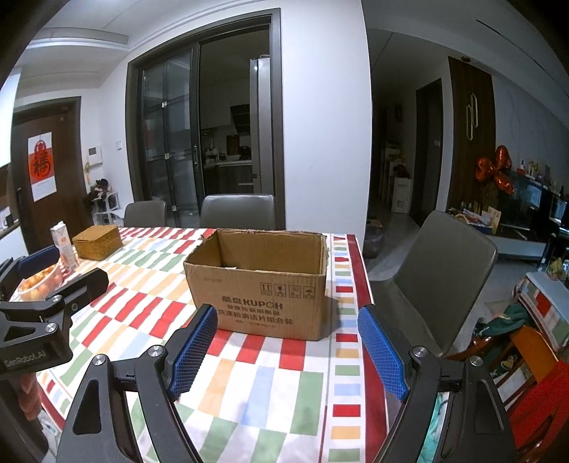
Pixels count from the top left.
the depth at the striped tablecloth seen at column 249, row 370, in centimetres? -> 31.2 centimetres or so.
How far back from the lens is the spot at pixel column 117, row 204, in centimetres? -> That's 183.3 centimetres.
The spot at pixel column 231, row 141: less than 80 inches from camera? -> No
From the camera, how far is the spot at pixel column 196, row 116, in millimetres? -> 1446 millimetres or so.
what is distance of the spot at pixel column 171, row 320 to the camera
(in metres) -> Maybe 0.405 metres.
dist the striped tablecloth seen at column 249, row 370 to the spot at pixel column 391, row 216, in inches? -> 136.1 inches or so.
